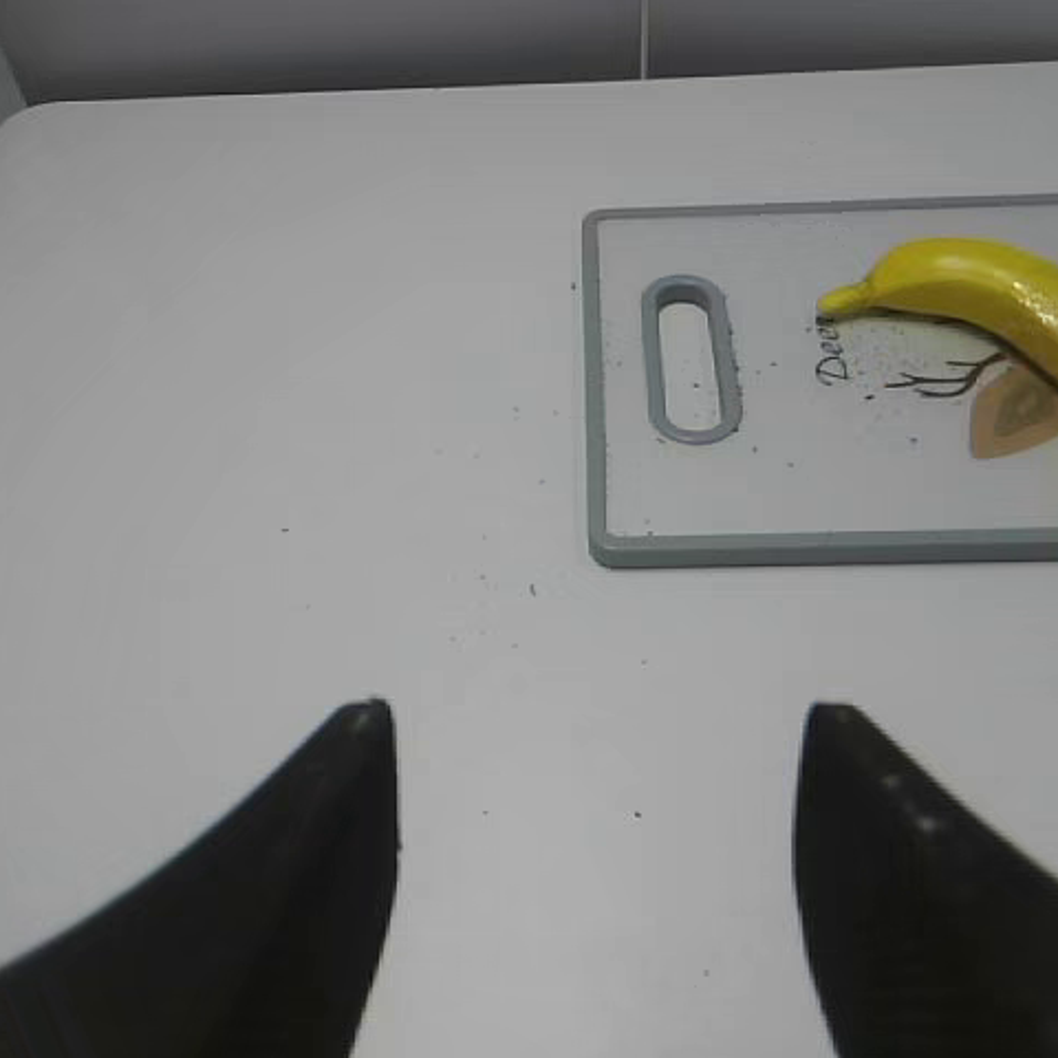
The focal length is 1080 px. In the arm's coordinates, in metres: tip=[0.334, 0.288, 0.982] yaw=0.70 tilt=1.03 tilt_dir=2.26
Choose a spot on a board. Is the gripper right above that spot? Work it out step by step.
Board: pixel (858, 541)
Spot straight below the gripper: below the image
Offset right in the image ≈ 0.109 m
Offset up in the image ≈ 0.200 m
Image right, in the arm's axes = (cos(yaw), sin(yaw)) = (cos(0.70), sin(0.70)) = (0.765, 0.644)
Image up, in the arm's axes = (-sin(yaw), cos(yaw)) = (-0.644, 0.765)
Move = offset right × image right + offset up × image up = 0.109 × (0.765, 0.644) + 0.200 × (-0.644, 0.765) = (-0.045, 0.223) m
New position = tip + move = (0.334, 0.288) + (-0.045, 0.223) = (0.289, 0.511) m
Length of the move = √((-0.045)² + 0.223²) = 0.227 m
Lined up (within 0.02 m)? 0.227 ≥ 0.02, so no
